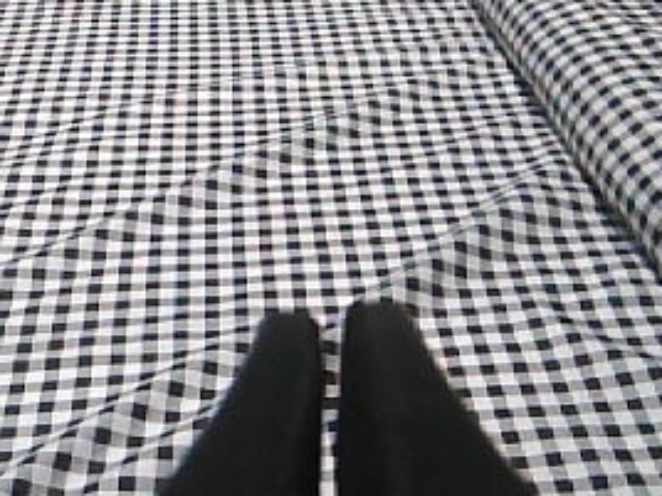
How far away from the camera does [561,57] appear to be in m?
1.051

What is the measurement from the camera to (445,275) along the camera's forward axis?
889 mm

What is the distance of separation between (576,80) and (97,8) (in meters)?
0.564

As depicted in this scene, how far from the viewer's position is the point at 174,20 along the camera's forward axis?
127.8 cm

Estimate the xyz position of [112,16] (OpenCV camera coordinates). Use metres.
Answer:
(-0.235, -0.248, 1.295)

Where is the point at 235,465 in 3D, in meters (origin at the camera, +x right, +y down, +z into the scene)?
(-0.007, 0.015, 0.089)

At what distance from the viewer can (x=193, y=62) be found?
1.194 metres

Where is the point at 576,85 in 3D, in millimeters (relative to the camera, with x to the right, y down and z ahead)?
(205, -135, 1010)

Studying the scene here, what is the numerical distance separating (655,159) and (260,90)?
0.402m

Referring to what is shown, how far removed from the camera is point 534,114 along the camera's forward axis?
107.4 cm

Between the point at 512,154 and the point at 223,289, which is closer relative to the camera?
the point at 223,289

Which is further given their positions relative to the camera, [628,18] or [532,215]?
[628,18]

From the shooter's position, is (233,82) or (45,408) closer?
(45,408)

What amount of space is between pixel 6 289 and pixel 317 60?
0.427m

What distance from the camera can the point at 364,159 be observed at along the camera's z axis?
103.0 cm

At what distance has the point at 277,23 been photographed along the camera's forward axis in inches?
50.04

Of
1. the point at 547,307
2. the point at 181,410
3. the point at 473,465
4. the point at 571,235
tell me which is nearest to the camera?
the point at 473,465

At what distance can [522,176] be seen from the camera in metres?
0.993

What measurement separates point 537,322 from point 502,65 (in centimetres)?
38.5

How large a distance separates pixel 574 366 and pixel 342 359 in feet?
2.377

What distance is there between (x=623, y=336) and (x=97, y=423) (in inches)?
13.62

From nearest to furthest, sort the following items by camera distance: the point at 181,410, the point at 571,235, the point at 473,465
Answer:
the point at 473,465 → the point at 181,410 → the point at 571,235

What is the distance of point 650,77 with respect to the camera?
979 mm
